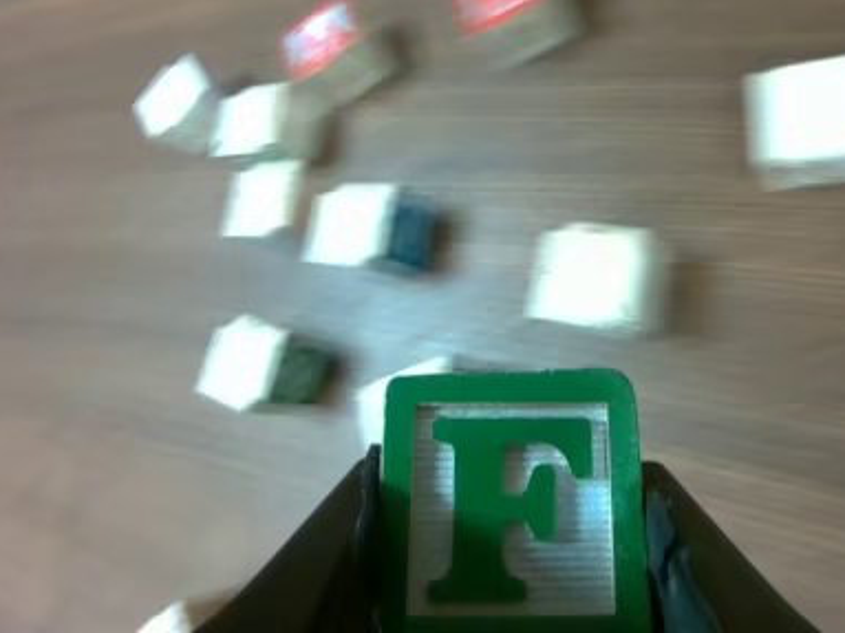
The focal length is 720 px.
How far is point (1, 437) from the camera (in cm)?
40.8
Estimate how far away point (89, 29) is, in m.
0.473
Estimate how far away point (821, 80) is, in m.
0.214
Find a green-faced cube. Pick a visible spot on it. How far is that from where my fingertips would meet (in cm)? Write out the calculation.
Where the fingertips would meet: at (514, 497), depth ≈ 9.5 cm
Green-faced cube: at (515, 526), depth ≈ 8.2 cm
Forward = object depth − fingertip depth = 8.2 − 9.5 = -1.3 cm
Right of the fingertips ≈ 0.0 cm
Down from the fingertips ≈ -0.1 cm
Distance = √(forward² + right² + down²) = √((-1.3)² + 0.0² + (-0.1)²) = 1.3 cm
